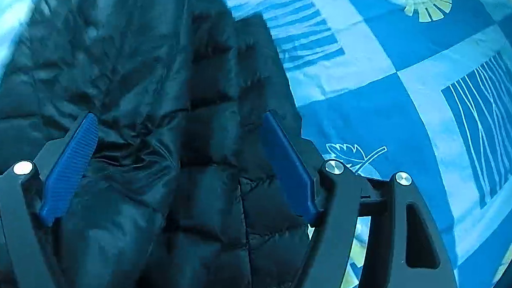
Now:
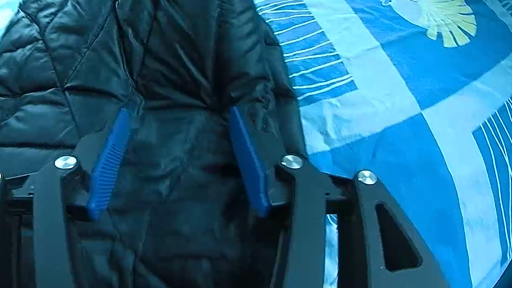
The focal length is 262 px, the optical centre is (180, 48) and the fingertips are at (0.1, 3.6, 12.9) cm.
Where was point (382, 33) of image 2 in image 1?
[366, 10]
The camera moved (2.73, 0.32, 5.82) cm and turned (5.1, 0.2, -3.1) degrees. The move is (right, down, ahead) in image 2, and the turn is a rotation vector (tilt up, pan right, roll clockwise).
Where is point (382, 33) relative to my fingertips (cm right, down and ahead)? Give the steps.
In image 1: (366, 10)
Lens distortion: large, but it mostly cancels out here
With the camera's turn undone = (366, 10) rotated by (-5.1, -0.2, 3.1) degrees = (364, 44)
Disparity in x = 364 - 382 = -18 px
Pixels from centre = 364 - 180 = 184 px
Depth = (focal length · move right - pixels from centre · move ahead) / disparity = (262 · 2.73 - 184 · 5.82) / (-18) = (715.26 - 1070.88) / (-18) = -355.62 / (-18) = 19.8 cm
Right of the camera ≈ 19.7 cm
Down from the camera ≈ -1.4 cm
Offset = (right, down, depth) - fingertips = (19.7, -1.4, 19.8) - (0.1, 3.6, 12.9) = (19.6, -5.0, 6.9) cm
If I closed now, would that point be between the fingertips? no
